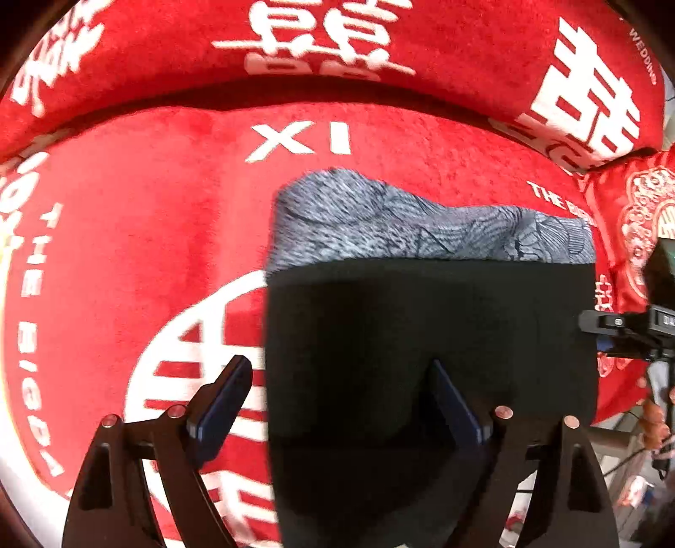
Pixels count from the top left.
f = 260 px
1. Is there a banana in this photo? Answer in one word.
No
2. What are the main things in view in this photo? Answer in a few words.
Folded black and grey cloth, red fabric with white designs, gripper jaws
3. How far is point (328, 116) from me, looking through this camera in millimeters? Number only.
234
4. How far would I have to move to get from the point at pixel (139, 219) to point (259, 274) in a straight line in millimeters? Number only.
122
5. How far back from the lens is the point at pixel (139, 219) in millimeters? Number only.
169
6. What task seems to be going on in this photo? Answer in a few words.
Handling or folding a dark cloth item
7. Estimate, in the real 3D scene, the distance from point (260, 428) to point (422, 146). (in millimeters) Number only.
298
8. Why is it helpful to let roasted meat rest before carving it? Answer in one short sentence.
Resting helps the meat keep its juices when it is cut.
